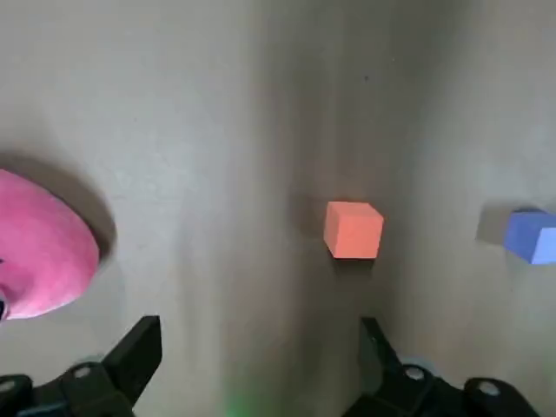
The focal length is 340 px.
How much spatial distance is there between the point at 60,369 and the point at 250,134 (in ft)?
1.616

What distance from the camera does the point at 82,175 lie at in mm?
439

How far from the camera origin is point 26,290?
1.147 feet

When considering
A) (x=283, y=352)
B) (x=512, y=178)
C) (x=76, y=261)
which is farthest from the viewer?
(x=283, y=352)

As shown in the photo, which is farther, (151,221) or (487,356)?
(487,356)

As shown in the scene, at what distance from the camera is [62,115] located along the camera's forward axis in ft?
1.348

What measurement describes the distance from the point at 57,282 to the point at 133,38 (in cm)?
29.5

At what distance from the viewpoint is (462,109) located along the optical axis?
18.15 inches

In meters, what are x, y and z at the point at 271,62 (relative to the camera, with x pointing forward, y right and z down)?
(0.415, -0.010, -0.187)

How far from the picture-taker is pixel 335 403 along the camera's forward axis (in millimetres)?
639

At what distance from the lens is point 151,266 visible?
0.496m

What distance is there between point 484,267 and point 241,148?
44.8 centimetres

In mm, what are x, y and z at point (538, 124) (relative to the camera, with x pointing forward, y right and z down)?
(480, 372, -127)

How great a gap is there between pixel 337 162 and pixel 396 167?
0.289 ft

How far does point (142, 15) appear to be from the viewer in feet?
1.256

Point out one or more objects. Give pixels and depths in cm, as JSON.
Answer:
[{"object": "orange block", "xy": [354, 228], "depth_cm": 43.9}]

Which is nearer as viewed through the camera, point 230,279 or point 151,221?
point 151,221

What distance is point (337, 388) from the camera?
62.6 cm
